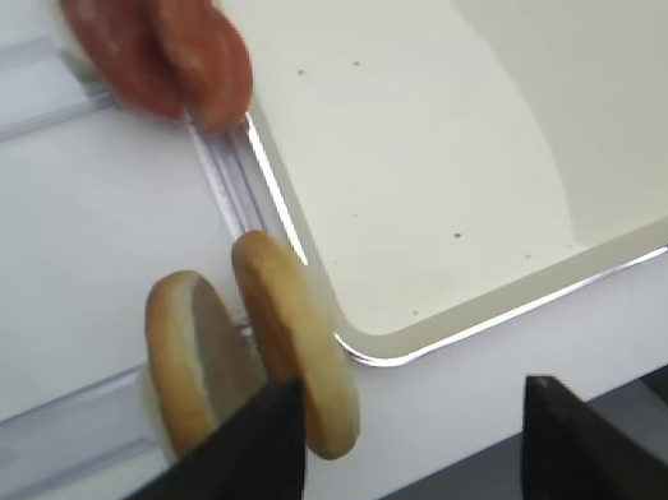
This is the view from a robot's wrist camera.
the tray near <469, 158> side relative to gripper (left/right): Right.
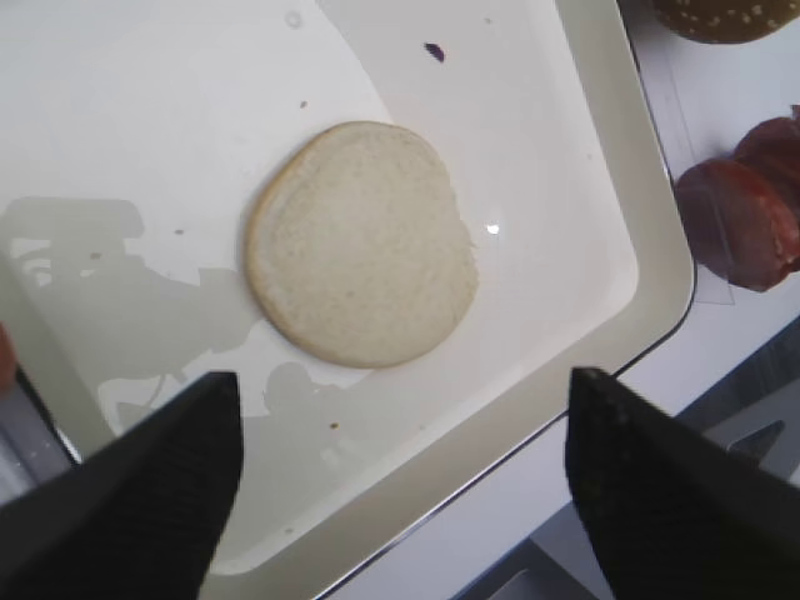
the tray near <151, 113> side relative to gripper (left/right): Left.
